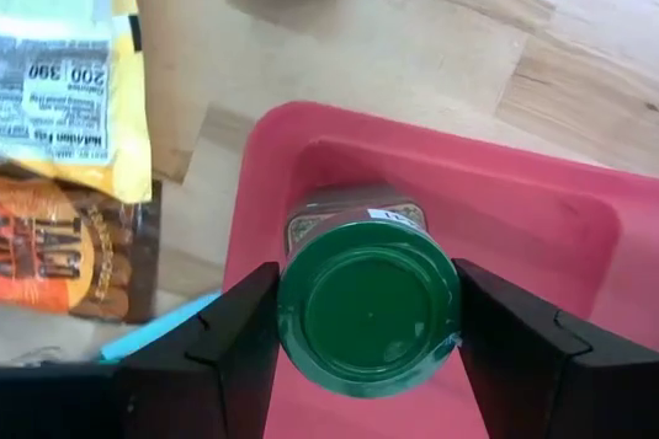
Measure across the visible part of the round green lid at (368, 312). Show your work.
Actual span ~ 4.6 cm
Opposite edges: (368, 208), (368, 397)
Span in the image = 397 - 208 = 189 px
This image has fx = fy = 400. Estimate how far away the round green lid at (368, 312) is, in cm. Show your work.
Depth = focal length * actual span / span in the image = 400 * 4.6 / 189 = 9.7 cm
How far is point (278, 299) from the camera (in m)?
0.09
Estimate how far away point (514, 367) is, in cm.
7.9
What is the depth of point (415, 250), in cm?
9.3
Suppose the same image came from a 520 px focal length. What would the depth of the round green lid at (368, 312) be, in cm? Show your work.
Depth = focal length * actual span / span in the image = 520 * 4.6 / 189 = 12.7 cm
